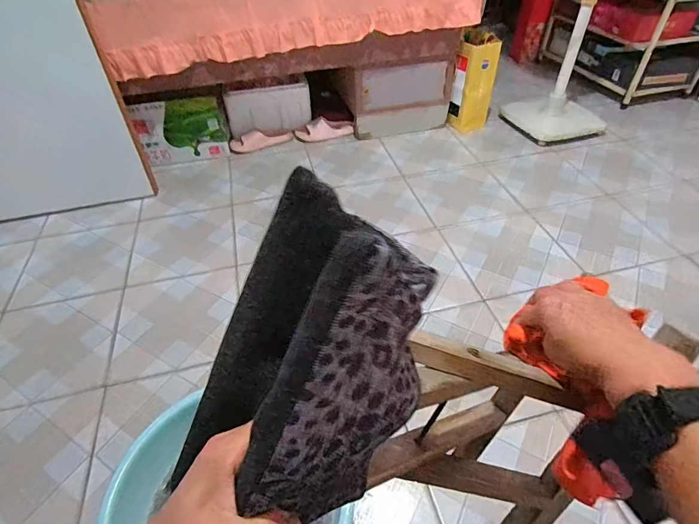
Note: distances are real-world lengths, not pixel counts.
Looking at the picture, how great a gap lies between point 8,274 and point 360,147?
3.735 feet

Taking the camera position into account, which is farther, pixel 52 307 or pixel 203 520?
pixel 52 307

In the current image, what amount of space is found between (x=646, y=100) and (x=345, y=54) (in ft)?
4.041

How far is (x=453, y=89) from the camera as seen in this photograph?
1.491 metres

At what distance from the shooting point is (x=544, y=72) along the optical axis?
2.015m

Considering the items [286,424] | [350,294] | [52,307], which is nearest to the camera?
[350,294]

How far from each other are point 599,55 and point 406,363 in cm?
197.9

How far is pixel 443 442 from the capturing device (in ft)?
1.212

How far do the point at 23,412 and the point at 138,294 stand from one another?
33.2 cm

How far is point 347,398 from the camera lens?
22.3cm

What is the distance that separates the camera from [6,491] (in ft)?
2.410

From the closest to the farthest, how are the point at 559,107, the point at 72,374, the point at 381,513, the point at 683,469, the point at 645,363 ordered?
1. the point at 683,469
2. the point at 645,363
3. the point at 381,513
4. the point at 72,374
5. the point at 559,107

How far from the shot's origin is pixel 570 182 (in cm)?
128.5

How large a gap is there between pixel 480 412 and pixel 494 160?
3.800ft

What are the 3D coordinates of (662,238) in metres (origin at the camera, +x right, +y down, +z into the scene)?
(0.845, -0.064, 1.107)

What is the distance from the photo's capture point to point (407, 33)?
52.41 inches

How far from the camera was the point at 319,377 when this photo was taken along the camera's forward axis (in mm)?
189

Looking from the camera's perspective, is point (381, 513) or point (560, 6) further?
point (560, 6)

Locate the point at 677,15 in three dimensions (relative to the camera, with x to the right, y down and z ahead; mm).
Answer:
(1254, -940, 1566)

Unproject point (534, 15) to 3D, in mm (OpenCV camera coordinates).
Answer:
(882, -1173, 1952)

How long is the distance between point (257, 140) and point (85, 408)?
104.9cm

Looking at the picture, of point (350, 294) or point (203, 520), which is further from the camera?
point (203, 520)

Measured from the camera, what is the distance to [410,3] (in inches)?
50.33
